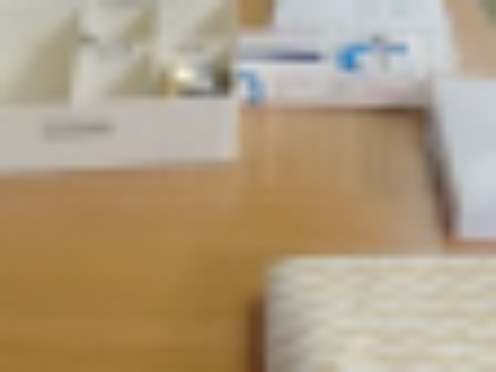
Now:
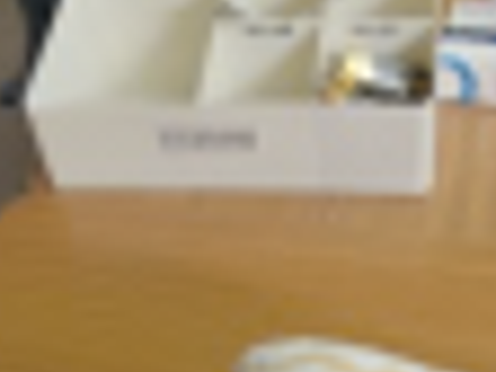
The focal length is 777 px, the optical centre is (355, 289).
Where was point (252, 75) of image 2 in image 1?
[106, 83]
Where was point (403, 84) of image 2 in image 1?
[213, 85]
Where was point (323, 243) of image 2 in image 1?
[165, 195]
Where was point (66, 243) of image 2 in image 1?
out of view
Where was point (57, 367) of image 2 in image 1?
out of view
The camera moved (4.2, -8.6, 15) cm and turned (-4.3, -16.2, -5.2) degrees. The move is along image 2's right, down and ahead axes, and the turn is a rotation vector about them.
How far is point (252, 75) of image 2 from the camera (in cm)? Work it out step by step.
In image 1: (106, 83)
Lens distortion: too large to triangulate
Estimated depth ≈ 38.8 cm
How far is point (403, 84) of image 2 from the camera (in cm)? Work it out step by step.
In image 1: (213, 85)
Lens distortion: too large to triangulate
Estimated depth ≈ 38.0 cm
